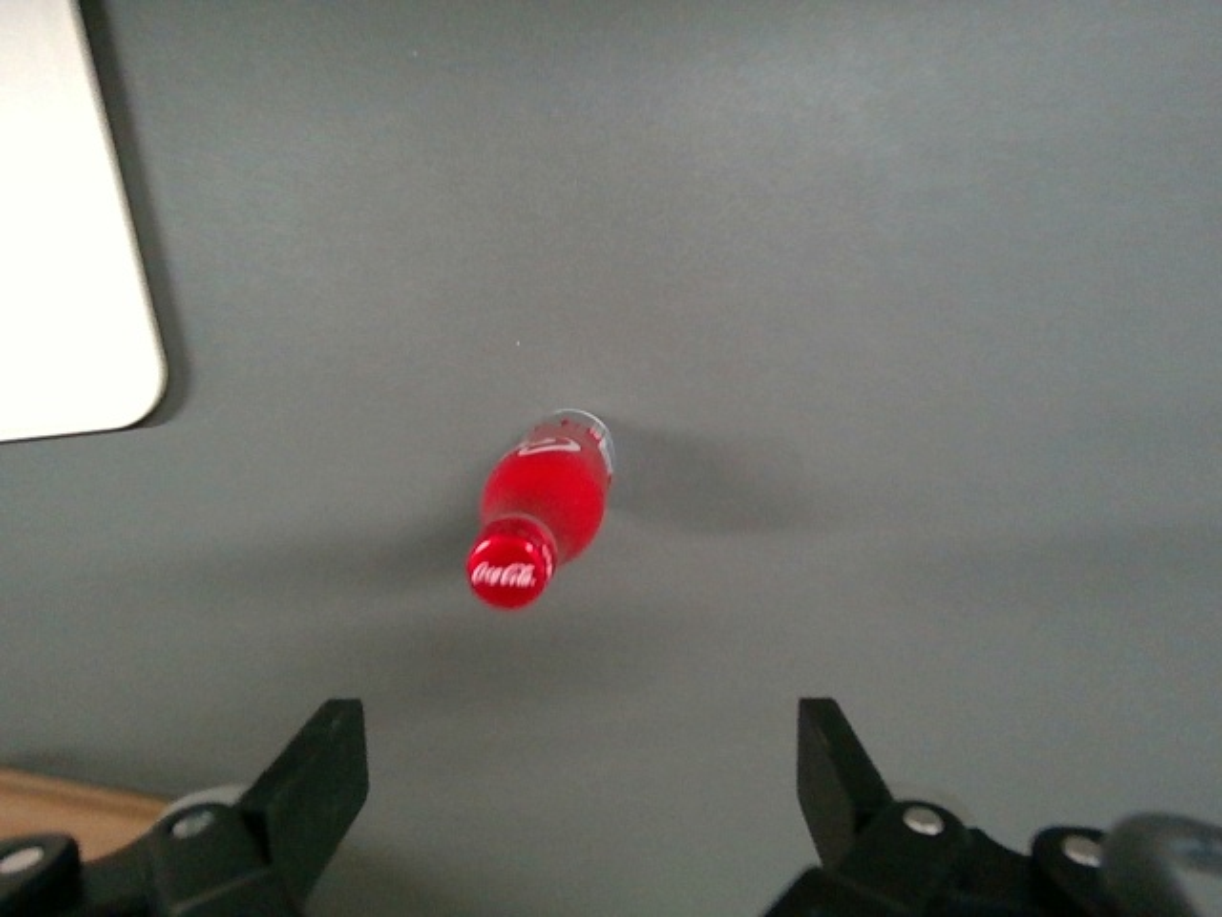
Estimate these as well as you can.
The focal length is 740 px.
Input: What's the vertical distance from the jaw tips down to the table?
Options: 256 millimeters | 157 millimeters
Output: 256 millimeters
